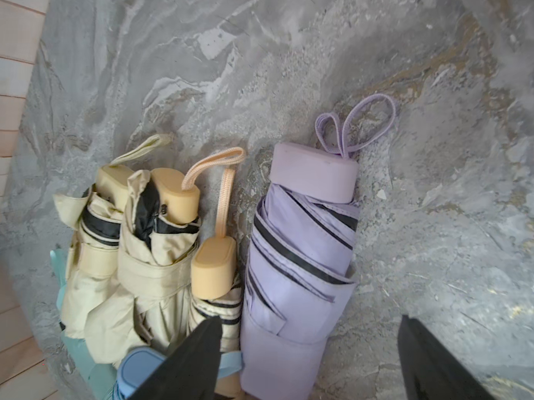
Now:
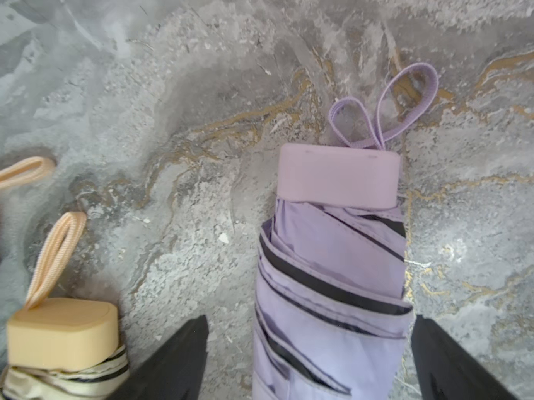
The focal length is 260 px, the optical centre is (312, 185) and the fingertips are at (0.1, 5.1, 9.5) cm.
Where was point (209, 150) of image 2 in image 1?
[369, 113]
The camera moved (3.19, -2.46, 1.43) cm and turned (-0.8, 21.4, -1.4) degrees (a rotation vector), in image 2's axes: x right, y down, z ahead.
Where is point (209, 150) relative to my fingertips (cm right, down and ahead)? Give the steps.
In image 1: (369, 113)
Lens distortion: small
Corrected for the turn = (369, 113) rotated by (0.8, -21.4, 1.4) degrees = (272, 110)
Parallax in x = 272 - 209 = 63 px
Pixels from centre = 272 - 312 = -40 px
Depth = (focal length * move right - pixels from centre * move ahead) / parallax = (260 * 3.19 - (-40) * 1.43) / 63 = (829.4 - (-57.2)) / 63 = 886.6 / 63 = 14.1 cm
Right of the camera: about -5.6 cm
Down from the camera: about -1.7 cm
From the fingertips = (right, down, depth) - fingertips = (-5.6, -1.7, 14.1) - (0.1, 5.1, 9.5) = (-5.7, -6.8, 4.6) cm
Is that point where the fingertips would close? no
